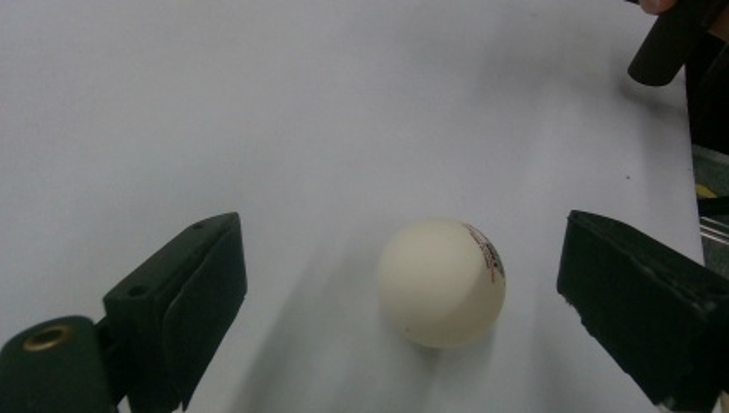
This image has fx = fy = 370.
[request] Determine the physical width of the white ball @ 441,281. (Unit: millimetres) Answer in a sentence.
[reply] For the white ball @ 441,281, the width is 38 mm.
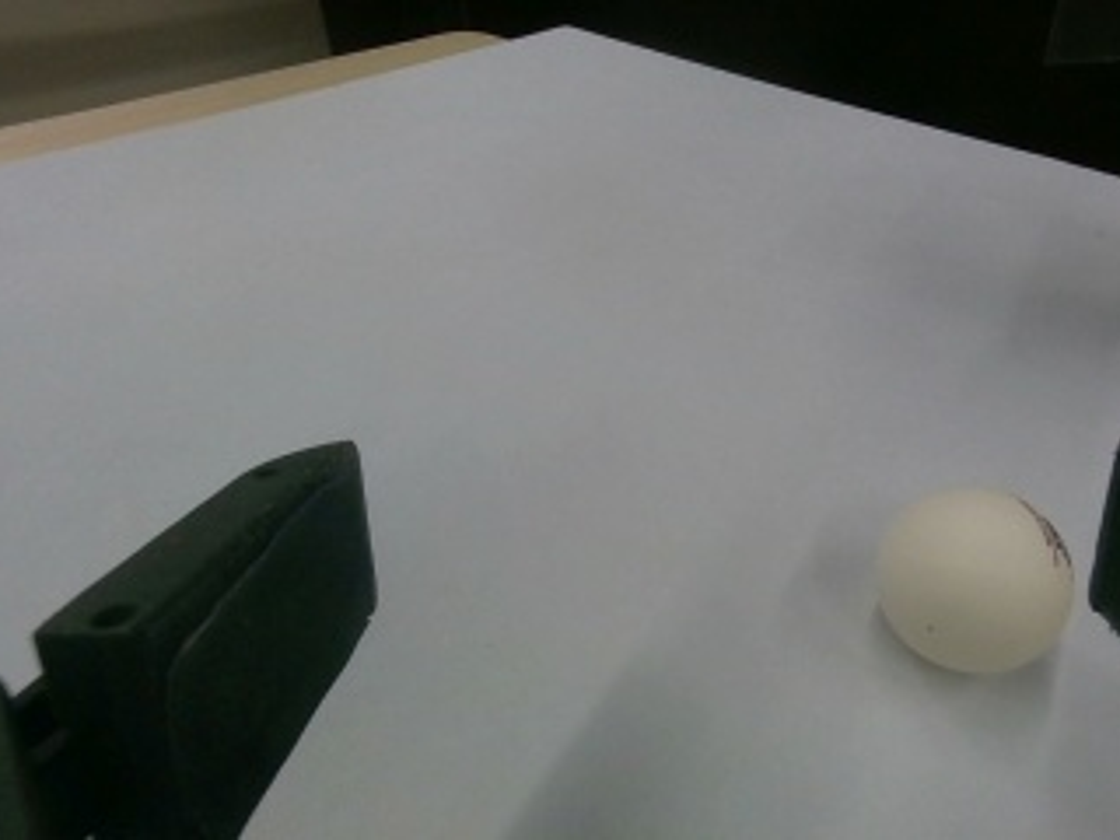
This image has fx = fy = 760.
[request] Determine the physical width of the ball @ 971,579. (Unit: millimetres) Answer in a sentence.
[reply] For the ball @ 971,579, the width is 38 mm.
